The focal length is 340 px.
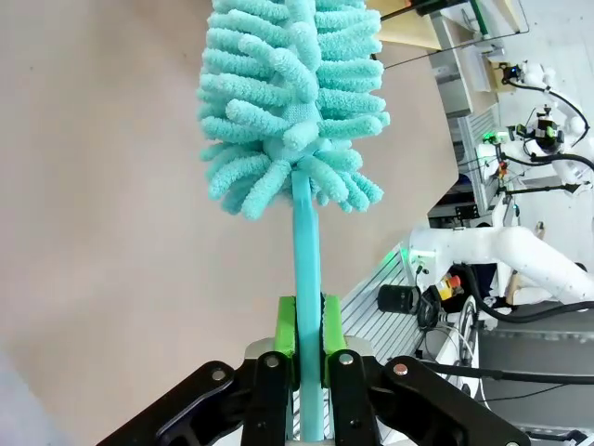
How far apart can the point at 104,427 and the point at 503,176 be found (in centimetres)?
283.8

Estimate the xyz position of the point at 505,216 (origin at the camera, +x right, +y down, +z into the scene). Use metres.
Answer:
(1.565, -0.083, 2.208)

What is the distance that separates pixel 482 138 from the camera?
2.006 metres

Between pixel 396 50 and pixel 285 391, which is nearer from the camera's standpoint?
pixel 285 391

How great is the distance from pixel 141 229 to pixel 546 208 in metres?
4.029

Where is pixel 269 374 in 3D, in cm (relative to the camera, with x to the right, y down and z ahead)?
(-0.8, 4.4, 9.5)

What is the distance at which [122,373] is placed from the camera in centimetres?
30.8

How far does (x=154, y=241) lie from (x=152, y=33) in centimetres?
25.3

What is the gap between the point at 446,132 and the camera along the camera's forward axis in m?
0.996

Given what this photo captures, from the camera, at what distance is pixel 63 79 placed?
26.8cm

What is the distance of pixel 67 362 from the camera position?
10.49 inches

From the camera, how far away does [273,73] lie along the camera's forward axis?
0.360 feet

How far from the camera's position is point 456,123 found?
1868mm

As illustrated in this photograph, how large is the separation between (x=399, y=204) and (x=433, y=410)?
68.7 cm

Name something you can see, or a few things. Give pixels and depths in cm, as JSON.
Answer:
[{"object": "fluffy teal duster", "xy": [290, 103], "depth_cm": 11.0}]

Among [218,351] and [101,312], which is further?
[218,351]

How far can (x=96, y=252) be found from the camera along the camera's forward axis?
300 millimetres

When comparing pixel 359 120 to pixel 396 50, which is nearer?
pixel 359 120
